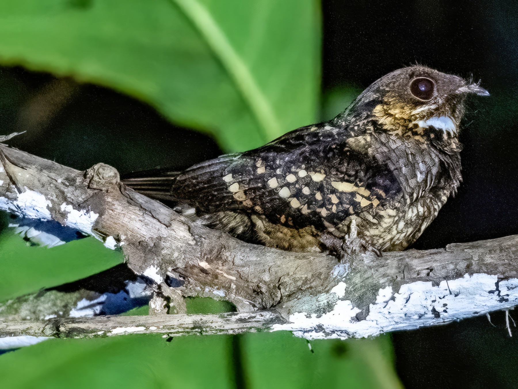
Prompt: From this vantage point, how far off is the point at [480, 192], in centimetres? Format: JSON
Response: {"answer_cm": 30.6}

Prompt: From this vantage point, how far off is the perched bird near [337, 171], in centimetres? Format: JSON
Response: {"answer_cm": 28.5}

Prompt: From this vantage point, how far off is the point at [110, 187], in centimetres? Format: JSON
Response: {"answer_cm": 25.9}

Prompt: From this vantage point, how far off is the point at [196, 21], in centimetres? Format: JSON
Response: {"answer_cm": 31.6}

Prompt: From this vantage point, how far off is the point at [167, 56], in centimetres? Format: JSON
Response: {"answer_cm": 31.1}

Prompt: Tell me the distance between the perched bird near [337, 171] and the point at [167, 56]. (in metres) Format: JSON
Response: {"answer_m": 0.122}

